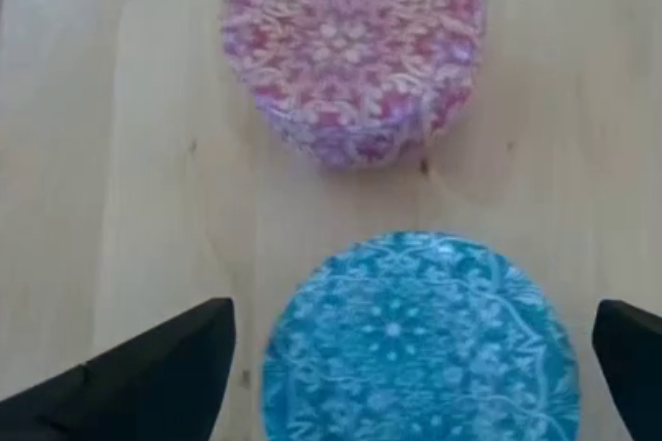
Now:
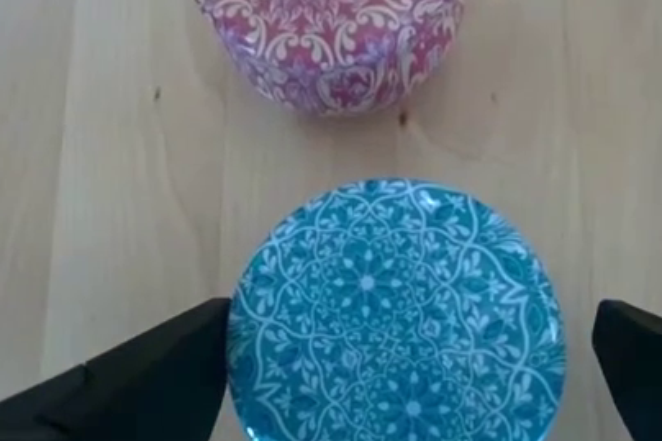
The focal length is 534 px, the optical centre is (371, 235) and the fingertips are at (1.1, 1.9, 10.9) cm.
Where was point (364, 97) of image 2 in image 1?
[388, 152]
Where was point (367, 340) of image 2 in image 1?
[393, 384]
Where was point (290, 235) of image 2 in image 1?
[323, 283]
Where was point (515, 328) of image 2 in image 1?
[531, 376]
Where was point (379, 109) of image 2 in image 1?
[402, 161]
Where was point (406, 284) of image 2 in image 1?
[429, 332]
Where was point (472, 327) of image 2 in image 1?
[491, 374]
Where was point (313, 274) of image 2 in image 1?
[343, 320]
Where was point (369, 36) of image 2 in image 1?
[394, 102]
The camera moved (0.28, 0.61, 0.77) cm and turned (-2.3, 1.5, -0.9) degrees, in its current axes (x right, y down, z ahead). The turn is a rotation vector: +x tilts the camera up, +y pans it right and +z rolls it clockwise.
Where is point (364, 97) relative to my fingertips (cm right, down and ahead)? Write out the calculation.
Same point in image 1: (388, 152)
Lens distortion: small
With the camera's turn undone = (388, 152) rotated by (2.3, -1.5, 0.9) degrees = (376, 130)
Disparity in y = 130 - 97 = 33 px
Pixels from centre = 130 - 235 = -105 px
Depth = (focal length * move down - pixels from centre * move ahead) / disparity = (534 * 0.61 - (-105) * 0.77) / 33 = (325.74 - (-80.85)) / 33 = 406.59 / 33 = 12.3 cm
Right of the camera = (x - centre x) * depth / focal length = (364 - 371) * 12.3 / 534 = -0.2 cm
Down from the camera = (y - centre y) * depth / focal length = (97 - 235) * 12.3 / 534 = -3.2 cm
From the fingertips = (right, down, depth) - fingertips = (-0.2, -3.2, 12.3) - (1.1, 1.9, 10.9) = (-1.3, -5.1, 1.4) cm
If I closed now, would that point be between the fingertips? no
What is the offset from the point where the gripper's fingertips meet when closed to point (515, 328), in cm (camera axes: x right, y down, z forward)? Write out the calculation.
Same point in image 1: (531, 376)
Lens distortion: small
With the camera's turn undone = (531, 376) rotated by (2.3, -1.5, 0.9) degrees = (512, 355)
Disparity in y = 355 - 328 = 27 px
Pixels from centre = 355 - 235 = 120 px
Depth = (focal length * move down - pixels from centre * move ahead) / disparity = (534 * 0.61 - 120 * 0.77) / 27 = (325.74 - 92.4) / 27 = 233.34 / 27 = 8.6 cm
Right of the camera = (x - centre x) * depth / focal length = (515 - 371) * 8.6 / 534 = 2.3 cm
Down from the camera = (y - centre y) * depth / focal length = (328 - 235) * 8.6 / 534 = 1.5 cm
From the fingertips = (right, down, depth) - fingertips = (2.3, 1.5, 8.6) - (1.1, 1.9, 10.9) = (1.2, -0.4, -2.3) cm
If I closed now, would that point be between the fingertips? maybe
